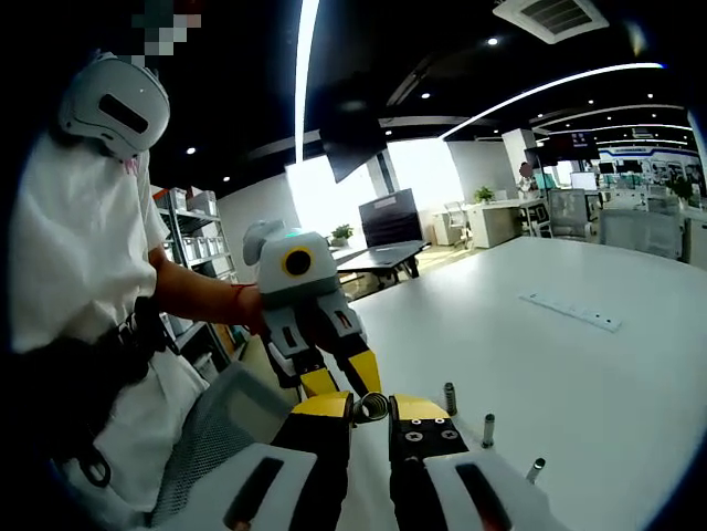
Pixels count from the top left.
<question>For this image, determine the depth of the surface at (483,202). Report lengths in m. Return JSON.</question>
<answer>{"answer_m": 3.83}</answer>
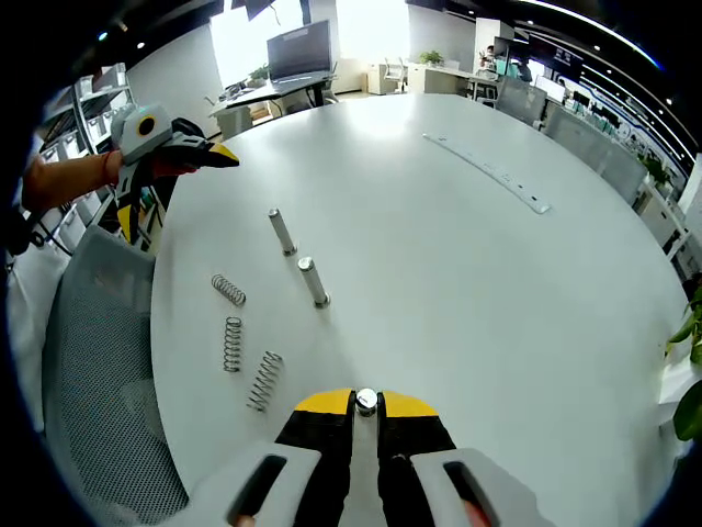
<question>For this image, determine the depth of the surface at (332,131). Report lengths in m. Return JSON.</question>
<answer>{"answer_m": 0.46}</answer>
